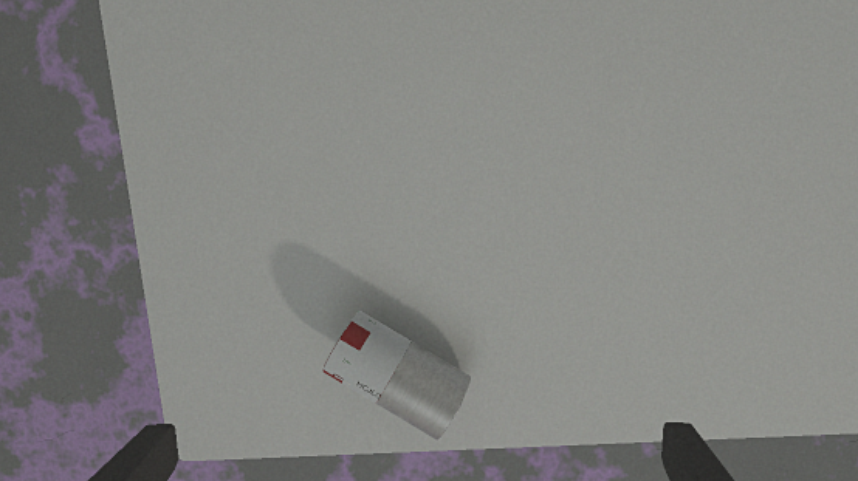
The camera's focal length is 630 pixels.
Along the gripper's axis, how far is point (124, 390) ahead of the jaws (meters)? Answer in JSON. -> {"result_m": 0.139}
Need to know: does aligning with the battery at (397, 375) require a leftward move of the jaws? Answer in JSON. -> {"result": true}
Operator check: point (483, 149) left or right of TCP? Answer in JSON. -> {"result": "right"}
